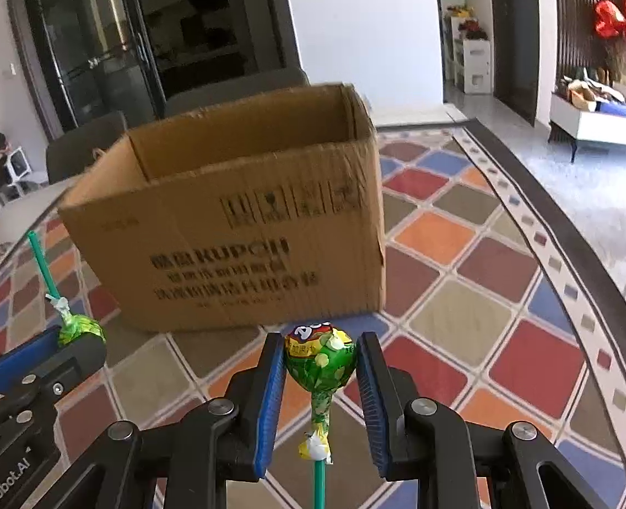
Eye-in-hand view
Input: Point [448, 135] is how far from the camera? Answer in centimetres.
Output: 52.3 cm
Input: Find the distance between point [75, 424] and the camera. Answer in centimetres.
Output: 22.2 cm
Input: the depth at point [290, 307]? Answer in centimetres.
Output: 26.4 cm
